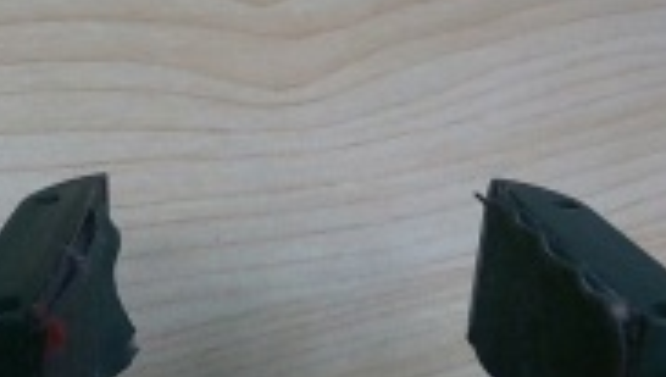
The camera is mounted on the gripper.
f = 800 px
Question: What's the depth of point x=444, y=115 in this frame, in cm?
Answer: 18.3 centimeters

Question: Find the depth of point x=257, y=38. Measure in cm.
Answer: 17.8 centimeters

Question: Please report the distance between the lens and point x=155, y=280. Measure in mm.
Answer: 138 millimeters

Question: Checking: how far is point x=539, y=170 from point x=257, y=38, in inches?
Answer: 2.7 inches

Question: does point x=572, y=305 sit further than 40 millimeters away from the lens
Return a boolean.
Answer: true

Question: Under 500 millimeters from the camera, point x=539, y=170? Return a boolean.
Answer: true

